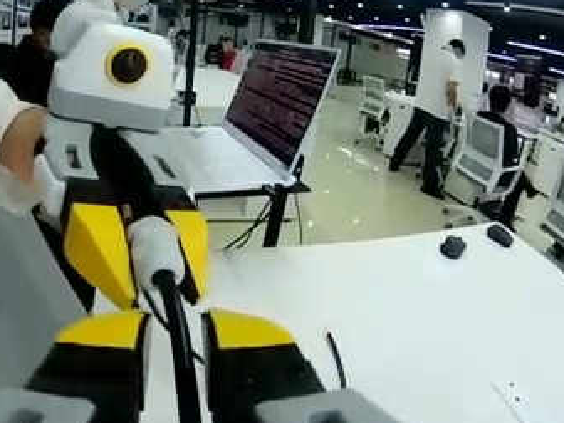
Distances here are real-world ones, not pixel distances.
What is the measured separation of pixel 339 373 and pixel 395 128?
13.165ft

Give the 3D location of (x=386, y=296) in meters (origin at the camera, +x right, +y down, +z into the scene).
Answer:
(0.204, 0.161, 0.638)

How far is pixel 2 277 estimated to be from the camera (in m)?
0.276

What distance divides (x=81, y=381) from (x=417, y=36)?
6195 millimetres

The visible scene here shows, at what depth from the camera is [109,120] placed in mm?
194

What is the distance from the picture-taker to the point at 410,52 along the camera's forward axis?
17.269 ft

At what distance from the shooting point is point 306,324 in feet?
1.758

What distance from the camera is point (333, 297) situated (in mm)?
609

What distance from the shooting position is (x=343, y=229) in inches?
99.04

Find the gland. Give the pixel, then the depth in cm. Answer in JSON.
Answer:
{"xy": [156, 247], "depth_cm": 13.1}

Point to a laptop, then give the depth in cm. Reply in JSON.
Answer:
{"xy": [282, 103], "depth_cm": 67.0}

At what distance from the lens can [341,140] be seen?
15.360 feet

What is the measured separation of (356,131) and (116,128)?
4846 millimetres

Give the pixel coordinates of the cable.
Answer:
[182,388]

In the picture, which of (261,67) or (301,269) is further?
(261,67)

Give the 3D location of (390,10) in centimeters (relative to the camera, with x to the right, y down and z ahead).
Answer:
(194.8, -303.5, 487.4)

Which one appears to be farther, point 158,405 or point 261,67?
point 261,67

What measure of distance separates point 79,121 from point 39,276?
26.1cm

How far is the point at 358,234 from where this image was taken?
8.155 feet

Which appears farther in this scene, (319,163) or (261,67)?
(319,163)
